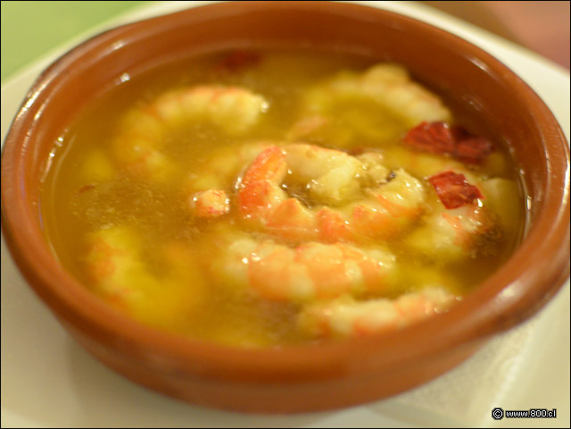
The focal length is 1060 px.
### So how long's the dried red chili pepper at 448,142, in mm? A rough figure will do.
Best guess, 22 mm.

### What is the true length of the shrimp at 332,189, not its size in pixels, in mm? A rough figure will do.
Somewhere around 45 mm.

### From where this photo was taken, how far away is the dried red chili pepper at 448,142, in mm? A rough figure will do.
Roughly 276 mm from the viewpoint.

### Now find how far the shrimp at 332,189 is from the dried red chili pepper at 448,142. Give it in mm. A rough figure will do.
About 36 mm, straight-line.

